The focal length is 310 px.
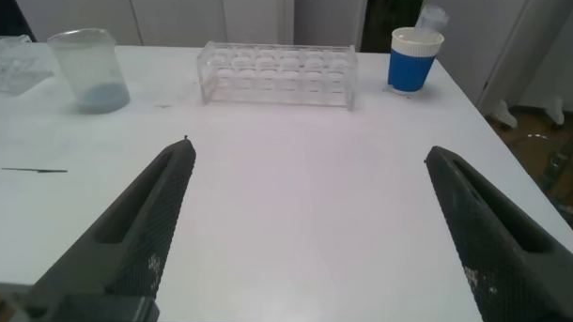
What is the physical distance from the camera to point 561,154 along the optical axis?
965 mm

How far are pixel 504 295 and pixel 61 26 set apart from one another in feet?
5.52

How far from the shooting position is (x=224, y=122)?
1.459 feet

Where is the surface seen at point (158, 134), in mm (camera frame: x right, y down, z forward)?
(-177, -36, 421)

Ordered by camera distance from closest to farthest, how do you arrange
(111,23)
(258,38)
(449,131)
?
1. (449,131)
2. (258,38)
3. (111,23)

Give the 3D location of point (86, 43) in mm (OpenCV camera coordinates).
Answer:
(-270, -159, 410)

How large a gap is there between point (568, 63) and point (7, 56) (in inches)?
87.34

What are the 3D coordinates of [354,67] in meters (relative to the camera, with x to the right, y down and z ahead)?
(0.099, -0.136, 0.444)

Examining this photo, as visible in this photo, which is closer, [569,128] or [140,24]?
[140,24]

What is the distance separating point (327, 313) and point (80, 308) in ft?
0.69

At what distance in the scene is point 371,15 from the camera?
8.777 feet

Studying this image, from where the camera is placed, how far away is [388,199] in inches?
12.93

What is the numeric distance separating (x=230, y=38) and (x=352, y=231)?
1.26 m

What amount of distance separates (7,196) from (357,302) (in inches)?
15.06

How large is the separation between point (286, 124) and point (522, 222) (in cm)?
37.2

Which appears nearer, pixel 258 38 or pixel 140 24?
pixel 258 38

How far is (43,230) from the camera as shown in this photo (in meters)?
0.29

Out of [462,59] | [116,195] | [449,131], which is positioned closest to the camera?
[116,195]

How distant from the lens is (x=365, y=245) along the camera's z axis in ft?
0.93

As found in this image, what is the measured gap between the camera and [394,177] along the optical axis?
0.35 metres

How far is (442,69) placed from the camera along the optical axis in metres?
0.59

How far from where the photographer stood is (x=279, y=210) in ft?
1.04

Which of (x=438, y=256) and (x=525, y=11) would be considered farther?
(x=525, y=11)
